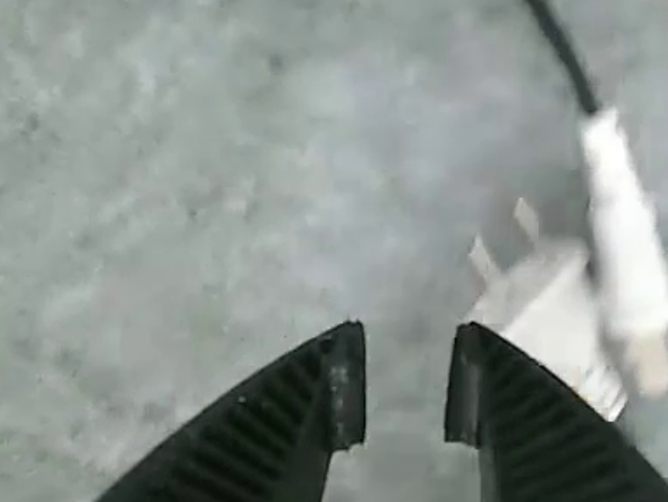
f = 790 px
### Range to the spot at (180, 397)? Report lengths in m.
Around 0.187 metres.

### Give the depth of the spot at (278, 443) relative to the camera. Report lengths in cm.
Looks like 10.0 centimetres.

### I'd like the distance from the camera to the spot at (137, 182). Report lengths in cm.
Roughly 16.0 centimetres from the viewpoint.

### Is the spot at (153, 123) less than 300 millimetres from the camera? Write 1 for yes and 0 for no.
1

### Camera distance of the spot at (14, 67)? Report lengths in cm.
The spot at (14, 67) sits about 14.9 centimetres away.

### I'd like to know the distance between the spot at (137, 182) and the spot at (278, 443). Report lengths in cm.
Best guess: 7.7 centimetres.

